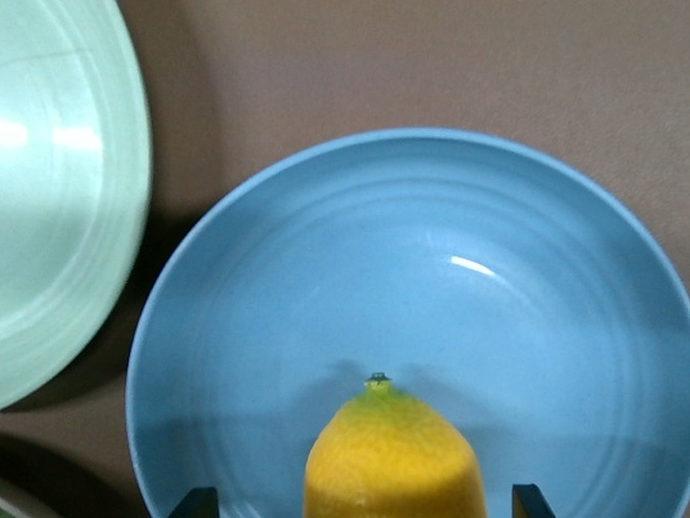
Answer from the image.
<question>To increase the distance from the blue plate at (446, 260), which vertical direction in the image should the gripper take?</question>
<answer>Down.</answer>
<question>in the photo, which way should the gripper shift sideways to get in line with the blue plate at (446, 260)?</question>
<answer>Right.</answer>
